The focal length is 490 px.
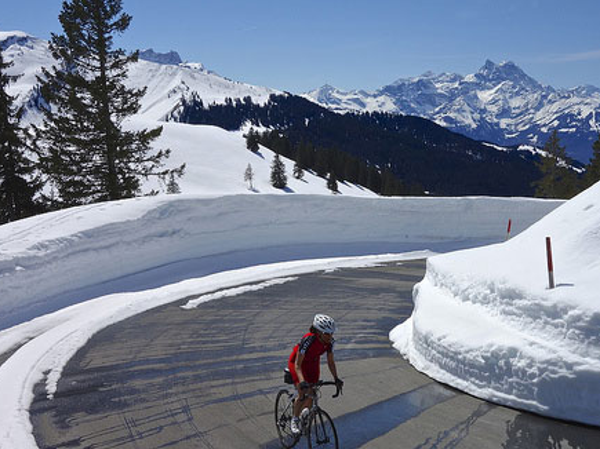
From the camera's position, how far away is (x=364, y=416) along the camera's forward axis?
6166 millimetres

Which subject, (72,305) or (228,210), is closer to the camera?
(72,305)

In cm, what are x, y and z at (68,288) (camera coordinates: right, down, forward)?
(-570, 160, 1251)

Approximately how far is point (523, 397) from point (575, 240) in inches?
116

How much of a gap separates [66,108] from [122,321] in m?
16.3

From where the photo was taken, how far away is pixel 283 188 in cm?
7922

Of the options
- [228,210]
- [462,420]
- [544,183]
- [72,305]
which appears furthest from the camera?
[544,183]

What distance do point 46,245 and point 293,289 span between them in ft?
20.2

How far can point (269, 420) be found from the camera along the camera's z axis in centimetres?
606

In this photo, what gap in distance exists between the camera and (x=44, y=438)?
560cm

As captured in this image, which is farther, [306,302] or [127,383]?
[306,302]

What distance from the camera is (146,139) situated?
24.0m

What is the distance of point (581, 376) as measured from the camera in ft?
19.0

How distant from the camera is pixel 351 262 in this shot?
1771 centimetres

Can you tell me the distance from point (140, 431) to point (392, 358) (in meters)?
4.32

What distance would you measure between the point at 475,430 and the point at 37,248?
10637mm

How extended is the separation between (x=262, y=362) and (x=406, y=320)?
3848 millimetres

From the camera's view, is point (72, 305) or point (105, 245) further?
point (105, 245)

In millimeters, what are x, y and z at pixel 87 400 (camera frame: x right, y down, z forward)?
(-2795, 2334, 6637)

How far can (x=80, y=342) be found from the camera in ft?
29.6

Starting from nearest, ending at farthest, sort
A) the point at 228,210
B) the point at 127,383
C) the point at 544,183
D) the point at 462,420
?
the point at 462,420 < the point at 127,383 < the point at 228,210 < the point at 544,183

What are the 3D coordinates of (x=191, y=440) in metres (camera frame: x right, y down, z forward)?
(-1.22, 2.43, 5.55)

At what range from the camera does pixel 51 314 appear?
10946 millimetres
